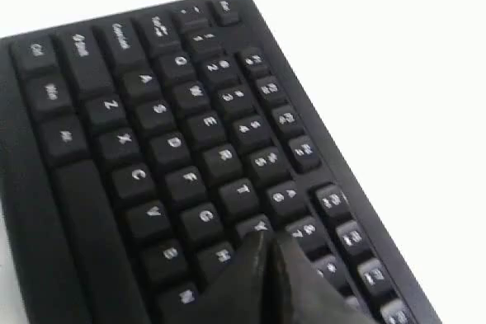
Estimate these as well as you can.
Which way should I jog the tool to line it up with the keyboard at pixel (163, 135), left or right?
For alignment with the keyboard at pixel (163, 135), the direction of travel is left.

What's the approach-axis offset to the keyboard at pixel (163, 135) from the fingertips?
Looking down the gripper's axis, the fingertips are behind the keyboard at pixel (163, 135) by 7.6 cm.

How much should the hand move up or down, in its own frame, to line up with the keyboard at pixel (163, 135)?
In the end effector frame, the vertical misalignment between the approach axis and the keyboard at pixel (163, 135) is 2.4 cm up.

